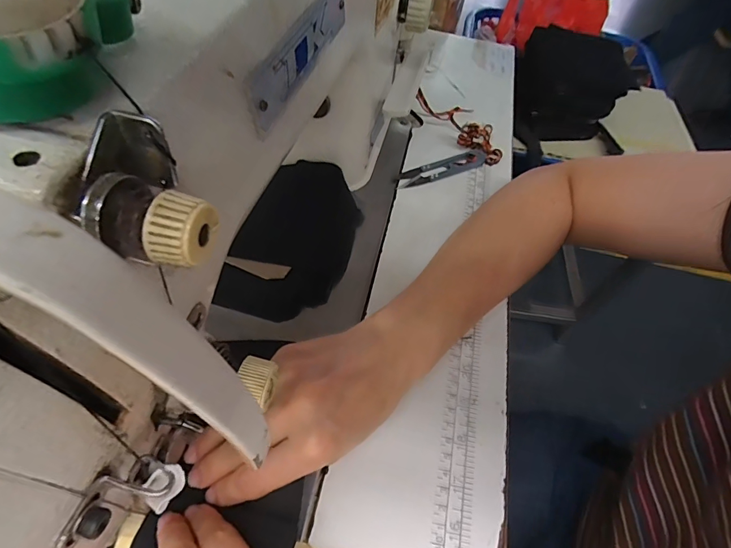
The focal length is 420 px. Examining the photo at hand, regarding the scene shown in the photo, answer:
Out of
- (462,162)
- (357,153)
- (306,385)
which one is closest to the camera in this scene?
(306,385)

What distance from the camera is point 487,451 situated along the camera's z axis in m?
0.27

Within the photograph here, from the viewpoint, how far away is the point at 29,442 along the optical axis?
87mm

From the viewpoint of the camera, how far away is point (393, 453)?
26.3cm

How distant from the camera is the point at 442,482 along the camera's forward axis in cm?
25.5

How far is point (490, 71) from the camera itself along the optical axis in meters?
0.53

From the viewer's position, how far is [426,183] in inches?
15.84

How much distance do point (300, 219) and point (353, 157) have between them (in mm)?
77

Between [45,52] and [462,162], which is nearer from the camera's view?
[45,52]

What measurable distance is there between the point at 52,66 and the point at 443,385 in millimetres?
266

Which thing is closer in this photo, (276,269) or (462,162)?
(276,269)

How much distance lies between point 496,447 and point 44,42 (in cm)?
28.2

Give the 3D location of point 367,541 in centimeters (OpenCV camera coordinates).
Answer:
(0.1, 15.1, 23.5)

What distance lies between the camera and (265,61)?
149 millimetres

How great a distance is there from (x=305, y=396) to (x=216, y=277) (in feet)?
0.29

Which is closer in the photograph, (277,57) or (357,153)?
(277,57)

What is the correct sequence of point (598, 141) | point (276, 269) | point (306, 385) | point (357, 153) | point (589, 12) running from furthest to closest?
1. point (589, 12)
2. point (598, 141)
3. point (357, 153)
4. point (276, 269)
5. point (306, 385)

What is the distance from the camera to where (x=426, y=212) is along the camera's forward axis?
383 millimetres

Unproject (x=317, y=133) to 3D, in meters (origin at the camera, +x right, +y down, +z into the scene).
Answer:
(-0.038, -0.114, 0.340)

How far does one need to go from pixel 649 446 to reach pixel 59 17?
0.32m

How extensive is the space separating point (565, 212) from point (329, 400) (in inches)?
8.71

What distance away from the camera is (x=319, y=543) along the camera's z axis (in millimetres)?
232

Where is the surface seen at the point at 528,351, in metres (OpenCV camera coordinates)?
(0.448, 0.213, 1.118)
